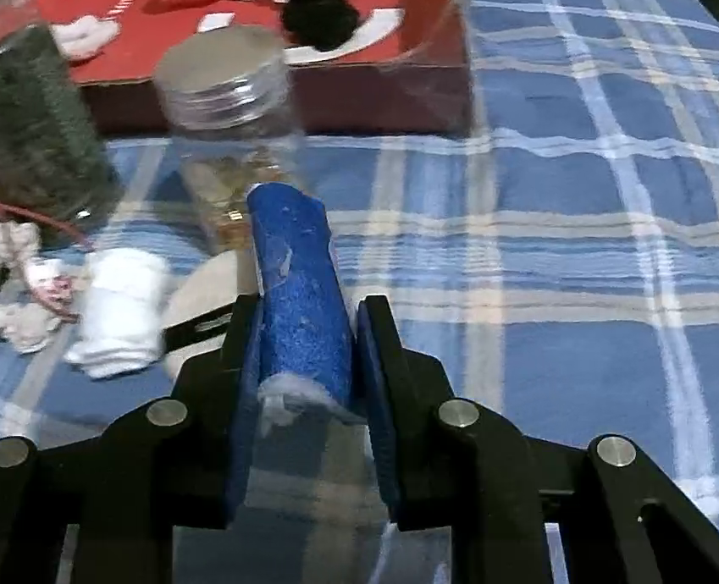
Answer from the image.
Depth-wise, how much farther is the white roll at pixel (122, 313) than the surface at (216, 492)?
About 89mm

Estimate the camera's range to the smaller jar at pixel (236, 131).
About 139mm

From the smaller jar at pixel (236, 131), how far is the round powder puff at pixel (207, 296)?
About 56mm

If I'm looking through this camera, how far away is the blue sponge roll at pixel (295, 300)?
About 116mm

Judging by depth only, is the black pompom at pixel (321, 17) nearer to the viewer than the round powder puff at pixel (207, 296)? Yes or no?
No

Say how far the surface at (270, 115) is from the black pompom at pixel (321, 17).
About 160mm

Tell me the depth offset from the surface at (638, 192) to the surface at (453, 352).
About -30mm

